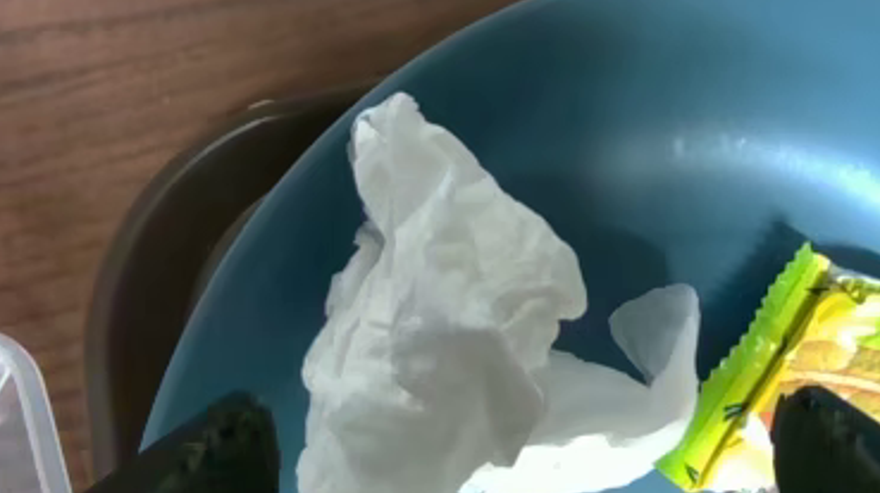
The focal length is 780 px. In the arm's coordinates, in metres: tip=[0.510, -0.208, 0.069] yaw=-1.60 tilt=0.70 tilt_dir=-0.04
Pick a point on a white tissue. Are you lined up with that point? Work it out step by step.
White tissue: pixel (456, 413)
Where the gripper would land if it went straight down: (509, 422)
Gap right in the picture ≈ -0.007 m
Gap up in the picture ≈ 0.001 m
Picture right, in the arm's axes = (cos(yaw), sin(yaw)) = (cos(-1.60), sin(-1.60)) = (-0.029, -1.000)
Picture up, in the arm's axes = (-sin(yaw), cos(yaw)) = (1.000, -0.029)
Move = gap right · picture right + gap up · picture up = -0.007 · (-0.029, -1.000) + 0.001 · (1.000, -0.029) = (0.001, 0.007) m
Target = tip + move = (0.510, -0.208) + (0.001, 0.007) = (0.511, -0.201) m
Distance to move = √(0.001² + 0.007²) = 0.007 m
Lined up (within 0.02 m)? 0.007 < 0.02, so yes
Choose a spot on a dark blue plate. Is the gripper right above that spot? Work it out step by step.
Dark blue plate: pixel (721, 105)
Where the gripper would land if it went straight down: (509, 422)
Gap right in the picture ≈ 0.043 m
Gap up in the picture ≈ 0.059 m
Picture right, in the arm's axes = (cos(yaw), sin(yaw)) = (cos(-1.60), sin(-1.60)) = (-0.029, -1.000)
Picture up, in the arm's axes = (-sin(yaw), cos(yaw)) = (1.000, -0.029)
Move = gap right · picture right + gap up · picture up = 0.043 · (-0.029, -1.000) + 0.059 · (1.000, -0.029) = (0.058, -0.045) m
Target = tip + move = (0.510, -0.208) + (0.058, -0.045) = (0.568, -0.253) m
Distance to move = √(0.058² + (-0.045)²) = 0.073 m
Lined up (within 0.02 m)? 0.073 ≥ 0.02, so no
